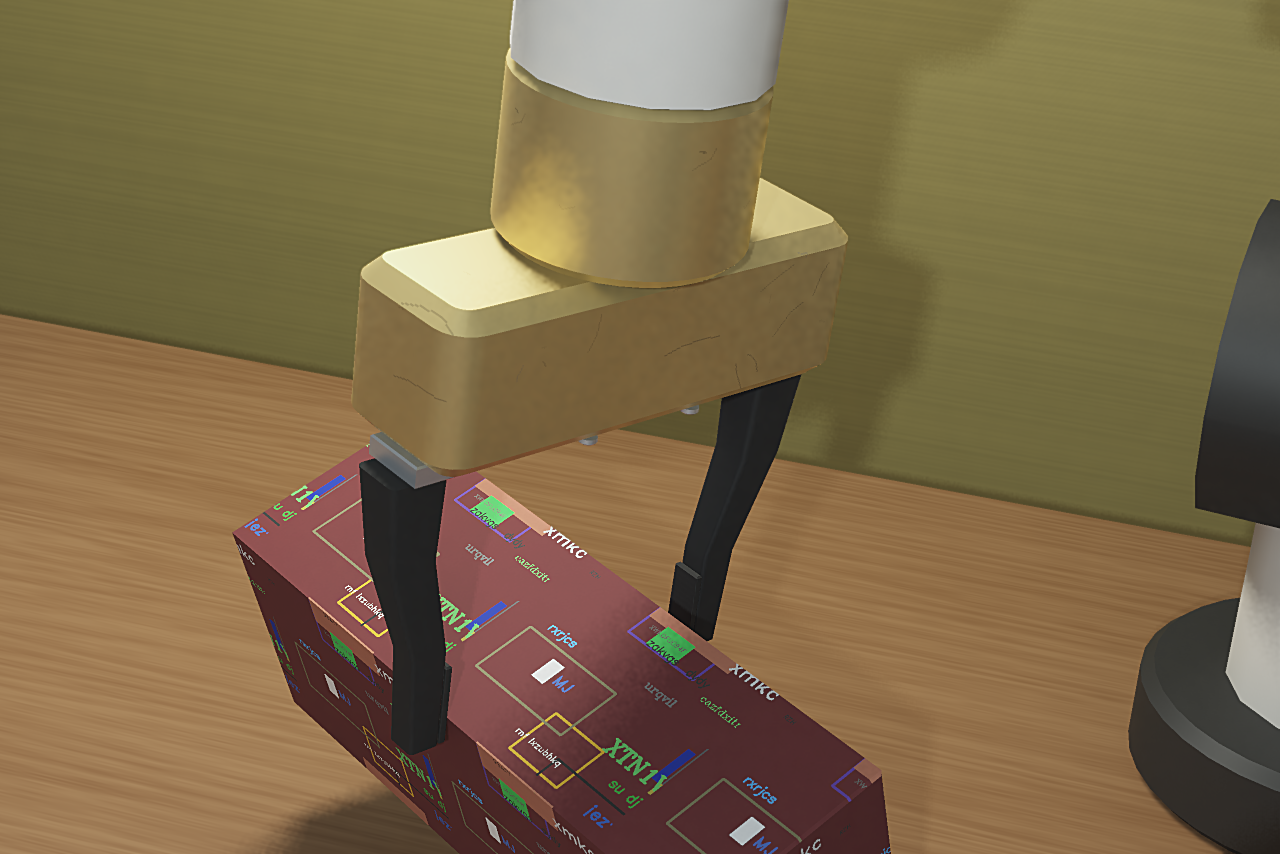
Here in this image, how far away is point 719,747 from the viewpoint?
1.891 feet

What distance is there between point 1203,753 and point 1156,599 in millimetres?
160

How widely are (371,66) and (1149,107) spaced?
379 mm

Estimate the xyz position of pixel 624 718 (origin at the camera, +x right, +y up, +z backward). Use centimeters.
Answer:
(-0.4, -7.5, -58.8)

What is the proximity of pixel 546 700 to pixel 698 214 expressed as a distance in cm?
14.1

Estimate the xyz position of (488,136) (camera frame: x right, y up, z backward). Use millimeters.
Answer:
(-75, 144, -1134)

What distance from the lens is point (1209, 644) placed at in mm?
786

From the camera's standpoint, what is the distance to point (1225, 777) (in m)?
0.72

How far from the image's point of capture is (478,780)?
0.60 m

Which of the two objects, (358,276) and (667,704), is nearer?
(667,704)

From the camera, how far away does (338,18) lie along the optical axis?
1.13 metres

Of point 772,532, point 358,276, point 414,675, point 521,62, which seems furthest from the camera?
point 358,276

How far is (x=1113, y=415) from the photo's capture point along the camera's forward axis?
109.8 cm

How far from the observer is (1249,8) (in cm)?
100.4

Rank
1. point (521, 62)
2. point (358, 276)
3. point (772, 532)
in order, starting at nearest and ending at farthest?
1. point (521, 62)
2. point (772, 532)
3. point (358, 276)

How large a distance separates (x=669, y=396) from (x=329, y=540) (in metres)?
0.13

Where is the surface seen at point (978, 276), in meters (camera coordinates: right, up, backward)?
(0.161, 0.072, -1.090)

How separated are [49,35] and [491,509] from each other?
24.89 inches

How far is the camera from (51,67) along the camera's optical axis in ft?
3.91

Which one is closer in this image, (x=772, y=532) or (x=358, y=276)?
(x=772, y=532)

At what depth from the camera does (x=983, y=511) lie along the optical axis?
3.093 ft

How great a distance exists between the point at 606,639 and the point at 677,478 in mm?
345

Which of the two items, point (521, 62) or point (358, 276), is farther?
point (358, 276)
